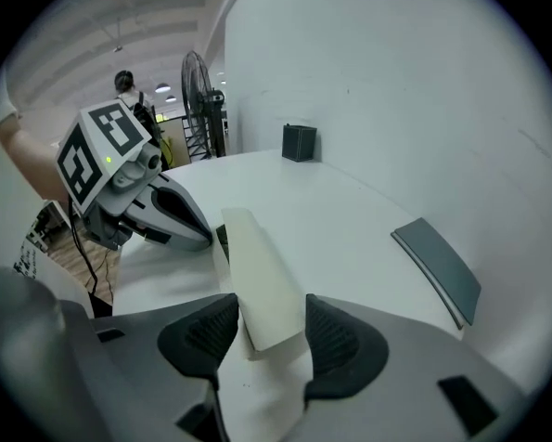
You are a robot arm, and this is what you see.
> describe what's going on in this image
Two grey grippers, one with black-and-white square markers, are at a long pale box on a white tabletop, with a dark cube and a grey book-like item near the wall and a person and a fan in the background.
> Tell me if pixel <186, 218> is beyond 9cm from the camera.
yes
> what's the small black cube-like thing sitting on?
The white table
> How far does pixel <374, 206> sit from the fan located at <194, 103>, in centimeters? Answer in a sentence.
Going straight from the fan located at <194, 103> to pixel <374, 206> covers 123.1cm.
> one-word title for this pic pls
Gripping
